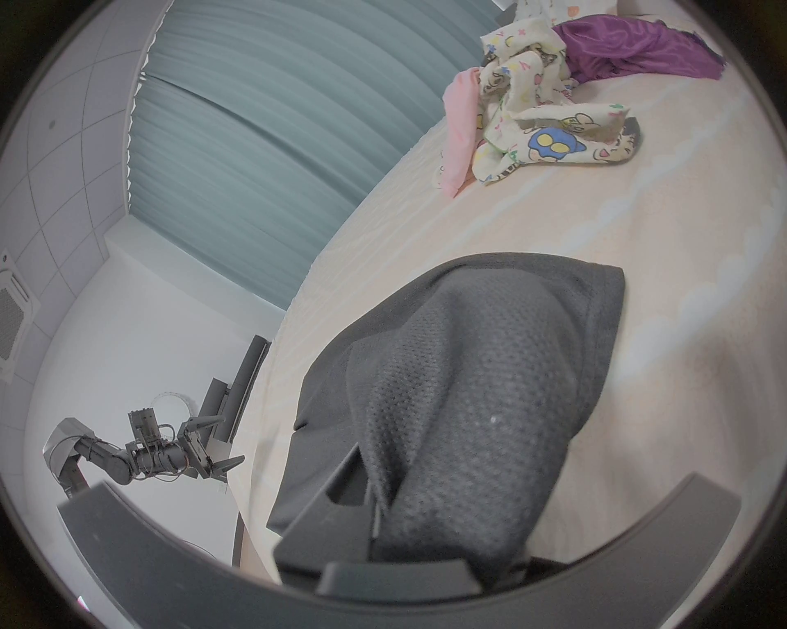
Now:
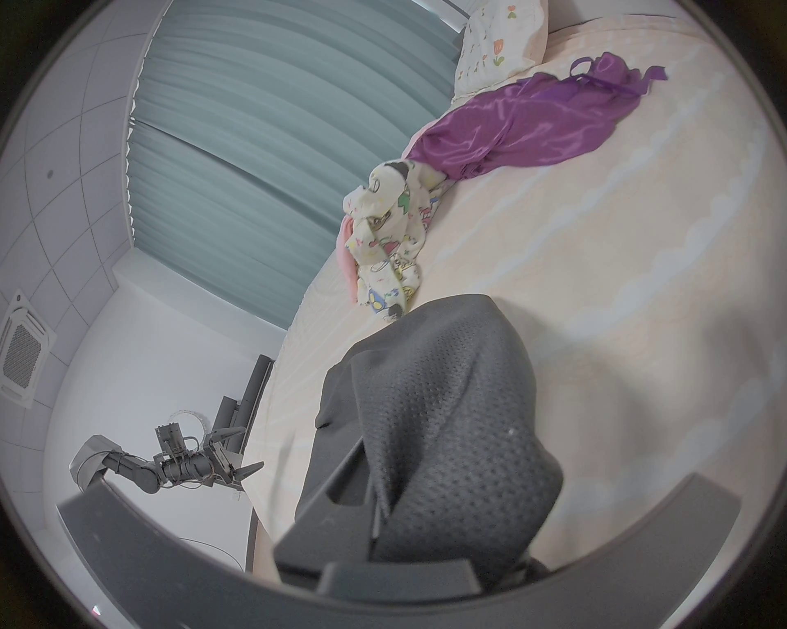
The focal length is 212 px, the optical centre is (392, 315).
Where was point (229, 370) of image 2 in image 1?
[221, 350]
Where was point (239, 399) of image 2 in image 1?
[229, 383]
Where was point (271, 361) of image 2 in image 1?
[266, 343]
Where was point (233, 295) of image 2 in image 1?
[231, 268]
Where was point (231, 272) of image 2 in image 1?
[230, 242]
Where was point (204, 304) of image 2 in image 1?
[199, 277]
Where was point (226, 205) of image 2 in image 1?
[232, 164]
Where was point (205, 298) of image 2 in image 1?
[200, 271]
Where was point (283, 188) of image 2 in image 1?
[298, 147]
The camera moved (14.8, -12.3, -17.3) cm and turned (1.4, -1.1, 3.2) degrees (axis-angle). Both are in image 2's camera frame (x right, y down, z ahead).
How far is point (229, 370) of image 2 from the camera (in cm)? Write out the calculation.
Match in image 1: (221, 350)
Lens distortion: too large to triangulate
Estimated depth: about 210.2 cm
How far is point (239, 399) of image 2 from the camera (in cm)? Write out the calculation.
Match in image 1: (229, 383)
Lens distortion: too large to triangulate
Estimated depth: about 203.1 cm
